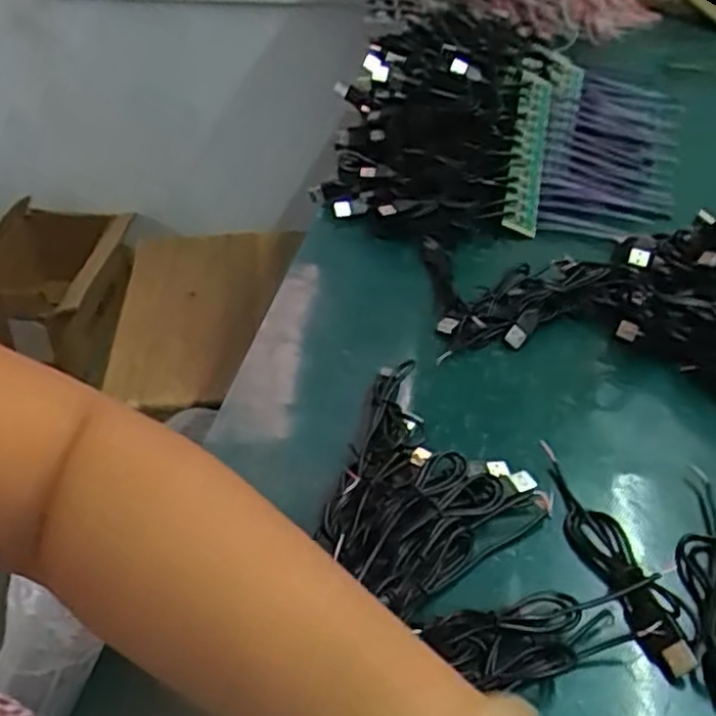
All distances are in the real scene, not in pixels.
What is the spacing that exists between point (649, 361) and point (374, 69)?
1.248 ft

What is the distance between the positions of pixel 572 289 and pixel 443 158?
0.171m

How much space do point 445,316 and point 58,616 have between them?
33.0cm

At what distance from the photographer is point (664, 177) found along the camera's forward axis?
0.662m

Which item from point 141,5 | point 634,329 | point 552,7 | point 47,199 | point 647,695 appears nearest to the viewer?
point 647,695

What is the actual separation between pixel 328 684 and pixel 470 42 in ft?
1.953

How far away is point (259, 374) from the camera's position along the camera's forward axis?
0.459 meters

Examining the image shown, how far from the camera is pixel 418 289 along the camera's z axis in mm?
547

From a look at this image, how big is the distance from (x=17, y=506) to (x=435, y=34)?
563 millimetres

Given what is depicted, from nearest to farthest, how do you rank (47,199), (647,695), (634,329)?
(647,695), (634,329), (47,199)

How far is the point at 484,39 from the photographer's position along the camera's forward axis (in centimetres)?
67.2

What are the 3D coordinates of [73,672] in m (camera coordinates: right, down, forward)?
(-0.203, 0.225, 0.523)

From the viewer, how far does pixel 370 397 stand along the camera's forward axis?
1.486ft

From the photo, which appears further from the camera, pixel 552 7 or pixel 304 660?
pixel 552 7

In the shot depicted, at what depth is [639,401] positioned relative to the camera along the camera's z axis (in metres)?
0.483

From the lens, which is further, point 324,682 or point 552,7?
point 552,7

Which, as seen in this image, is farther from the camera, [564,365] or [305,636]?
[564,365]

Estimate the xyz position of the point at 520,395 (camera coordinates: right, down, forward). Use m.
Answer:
(0.104, 0.024, 0.474)

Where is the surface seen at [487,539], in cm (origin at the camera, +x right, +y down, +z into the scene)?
(6.7, 9.4, 38.3)

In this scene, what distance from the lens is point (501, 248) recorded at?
1.989 feet

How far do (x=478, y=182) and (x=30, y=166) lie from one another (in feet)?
4.545

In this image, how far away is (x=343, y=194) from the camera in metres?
0.651

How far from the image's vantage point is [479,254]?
607 millimetres
